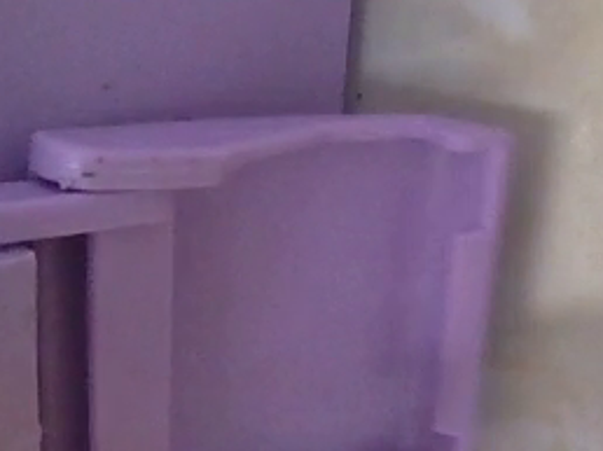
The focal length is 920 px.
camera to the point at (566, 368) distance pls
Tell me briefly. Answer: Roughly 0.109 meters.
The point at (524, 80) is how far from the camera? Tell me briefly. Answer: 0.106 meters from the camera.
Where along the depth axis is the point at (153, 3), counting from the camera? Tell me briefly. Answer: Roughly 0.097 meters from the viewpoint.
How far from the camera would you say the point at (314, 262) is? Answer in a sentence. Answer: Its depth is about 0.106 meters.
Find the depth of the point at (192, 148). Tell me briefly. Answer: Roughly 0.087 meters from the viewpoint.
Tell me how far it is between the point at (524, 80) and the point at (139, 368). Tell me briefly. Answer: Estimated: 0.054 meters.
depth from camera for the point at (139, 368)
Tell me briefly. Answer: Depth: 0.090 meters.
